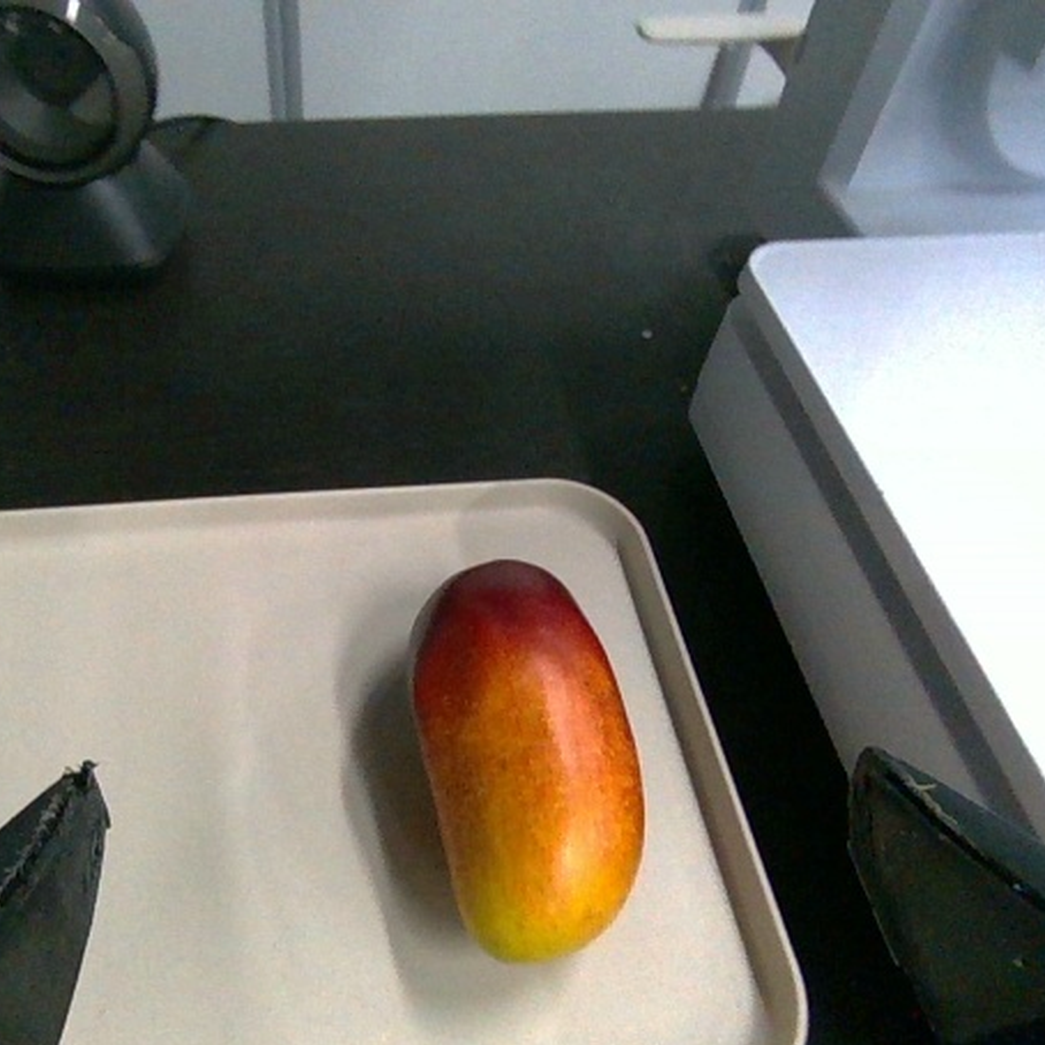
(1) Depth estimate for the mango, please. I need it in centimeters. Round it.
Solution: 24 cm
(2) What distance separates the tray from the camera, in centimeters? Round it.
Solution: 32 cm
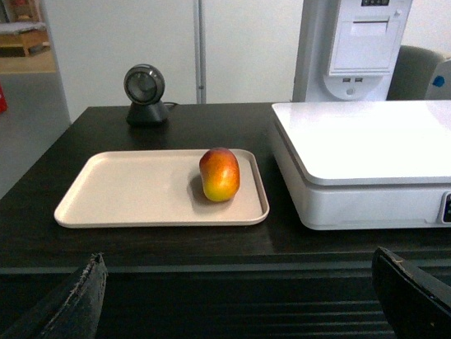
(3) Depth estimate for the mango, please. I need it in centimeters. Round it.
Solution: 47 cm
